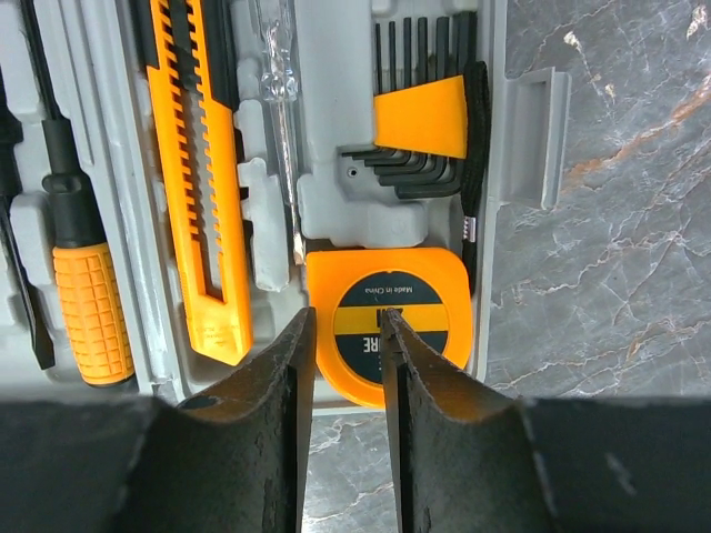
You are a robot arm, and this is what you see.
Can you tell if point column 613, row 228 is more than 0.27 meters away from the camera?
No.
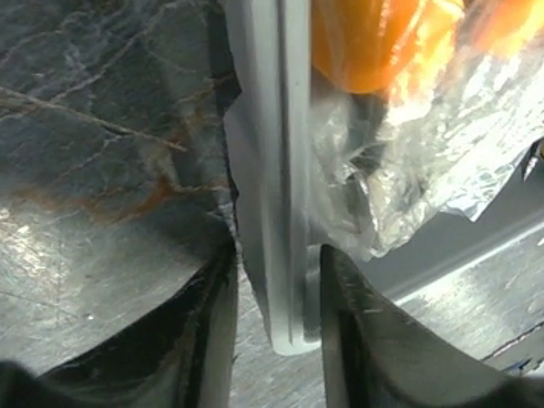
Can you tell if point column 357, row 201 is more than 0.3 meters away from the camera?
No.
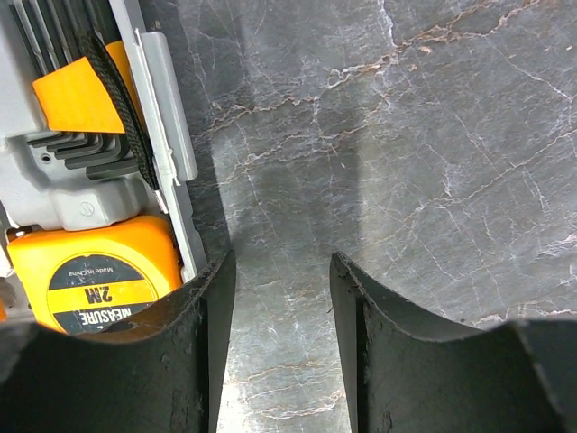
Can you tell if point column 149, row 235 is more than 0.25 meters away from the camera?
No.
